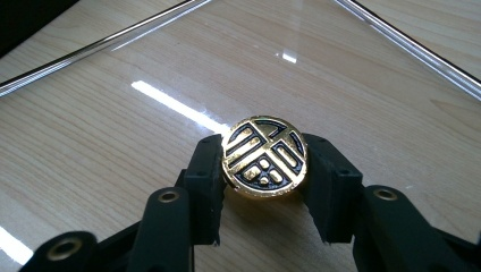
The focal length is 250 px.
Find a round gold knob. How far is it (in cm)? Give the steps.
Pixel: (264, 146)
Endpoints: (262, 115), (266, 196)
Apparent size = √((266 − 262)² + (196 − 115)²) = 81 px
Physical size ≈ 2.9 cm
Distance from the camera = focal length × physical size / apparent size = 250 × 2.9 / 81 = 9.0 cm
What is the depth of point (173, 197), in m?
0.068
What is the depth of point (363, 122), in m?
0.128
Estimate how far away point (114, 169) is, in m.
0.118
